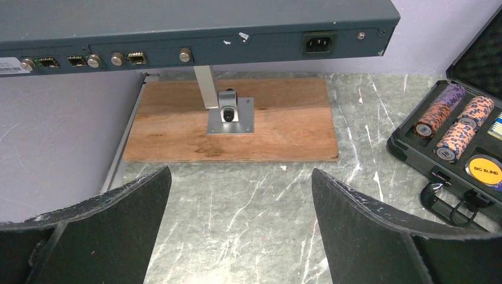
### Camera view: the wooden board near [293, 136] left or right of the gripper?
right

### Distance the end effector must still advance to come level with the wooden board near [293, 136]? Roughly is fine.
27 centimeters

